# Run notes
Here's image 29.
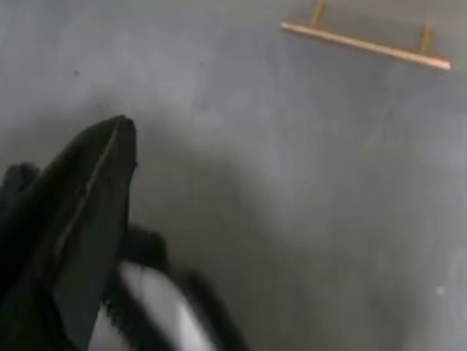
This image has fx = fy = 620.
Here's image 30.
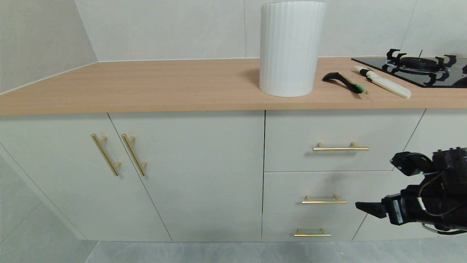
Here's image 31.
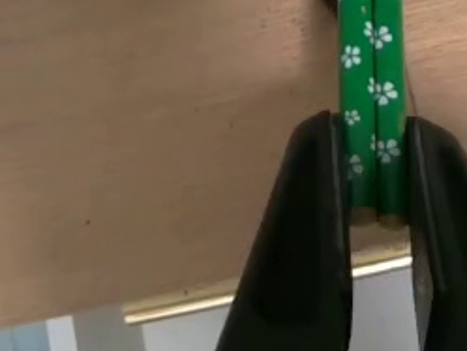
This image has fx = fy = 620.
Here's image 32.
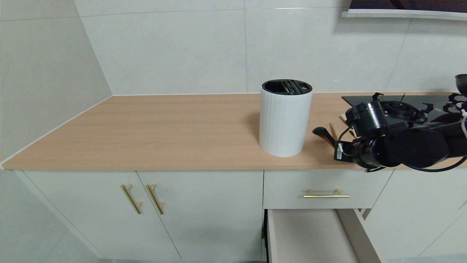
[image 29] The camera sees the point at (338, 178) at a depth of 68.6 centimeters.
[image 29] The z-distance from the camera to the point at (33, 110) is 79.1 centimeters.
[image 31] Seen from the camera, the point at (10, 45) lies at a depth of 16.5 centimeters.
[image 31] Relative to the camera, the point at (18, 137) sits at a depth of 16.0 centimeters.
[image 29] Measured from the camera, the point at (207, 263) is 72.3 centimeters away.
